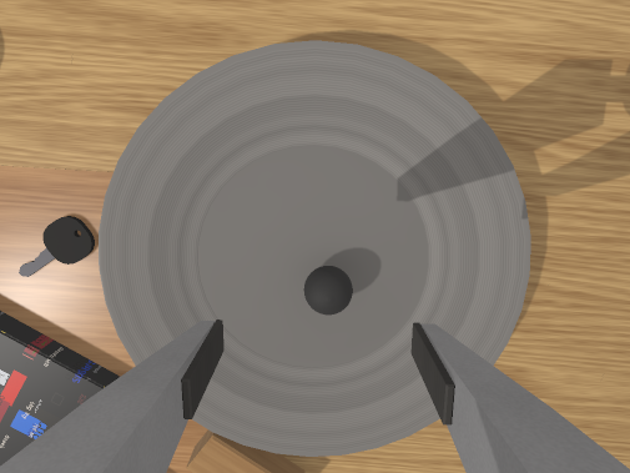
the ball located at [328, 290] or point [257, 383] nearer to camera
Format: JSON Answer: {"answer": "ball located at [328, 290]"}
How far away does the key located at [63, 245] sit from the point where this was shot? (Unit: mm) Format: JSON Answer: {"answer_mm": 218}
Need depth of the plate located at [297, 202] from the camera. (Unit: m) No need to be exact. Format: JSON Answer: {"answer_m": 0.21}
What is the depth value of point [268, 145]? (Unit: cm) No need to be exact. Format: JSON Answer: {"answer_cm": 20}
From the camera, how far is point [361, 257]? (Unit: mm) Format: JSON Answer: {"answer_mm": 220}
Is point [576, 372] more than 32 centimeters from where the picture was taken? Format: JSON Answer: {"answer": false}
